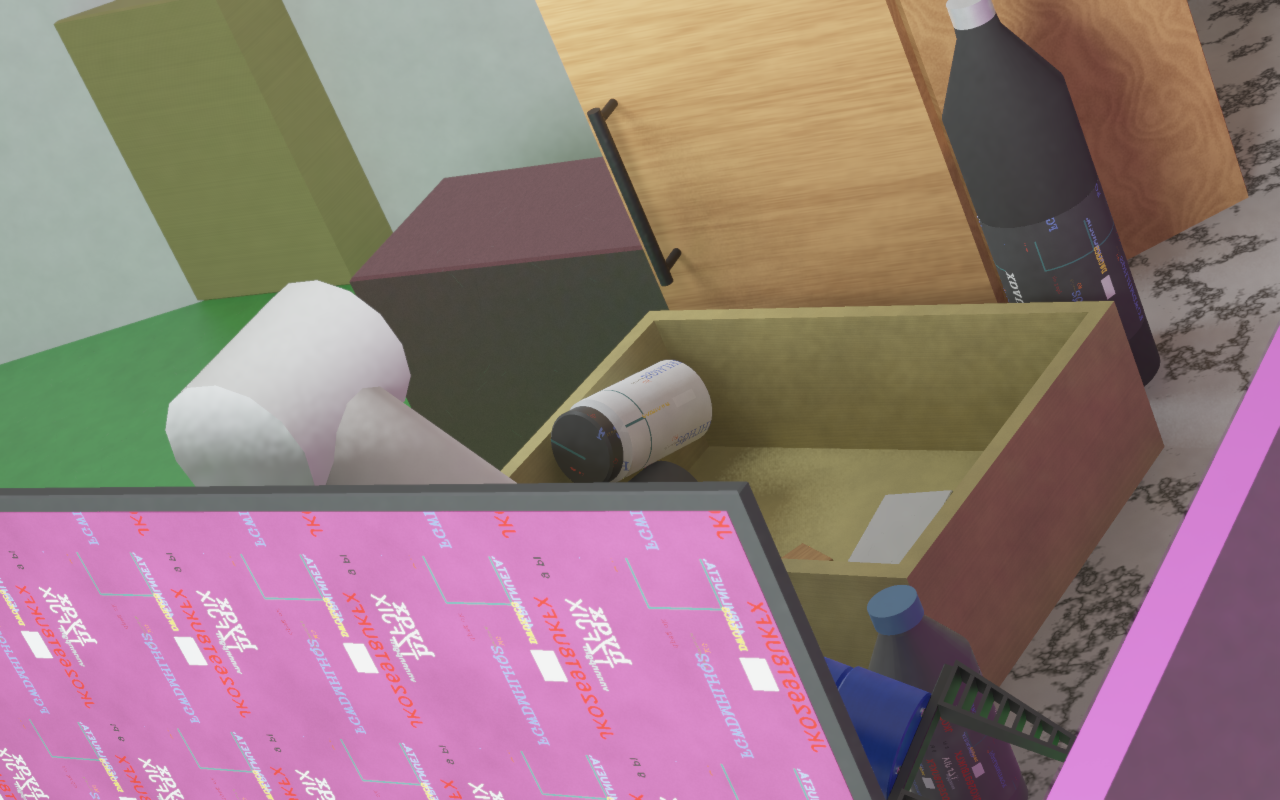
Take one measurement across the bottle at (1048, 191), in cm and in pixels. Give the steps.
Physical size ≈ 8.6 cm
Endpoints: (978, 216), (1097, 175)
Apparent size = √((1097 - 978)² + (216 - 175)²) = 126 px
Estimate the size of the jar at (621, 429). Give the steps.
Physical size ≈ 12.4 cm
Endpoints: (557, 461), (705, 388)
Apparent size = √((705 - 557)² + (461 - 388)²) = 165 px
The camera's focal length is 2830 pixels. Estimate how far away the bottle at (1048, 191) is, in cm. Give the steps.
Depth = focal length × physical size / apparent size = 2830 × 8.6 / 126 = 193.2 cm
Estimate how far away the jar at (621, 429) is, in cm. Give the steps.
Depth = focal length × physical size / apparent size = 2830 × 12.4 / 165 = 212.7 cm
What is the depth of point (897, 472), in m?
2.039
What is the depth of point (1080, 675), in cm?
175.6
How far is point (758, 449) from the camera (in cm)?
214.4
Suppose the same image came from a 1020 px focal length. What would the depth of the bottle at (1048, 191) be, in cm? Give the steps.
Depth = focal length × physical size / apparent size = 1020 × 8.6 / 126 = 69.6 cm
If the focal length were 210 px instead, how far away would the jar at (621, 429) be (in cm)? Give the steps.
Depth = focal length × physical size / apparent size = 210 × 12.4 / 165 = 15.8 cm
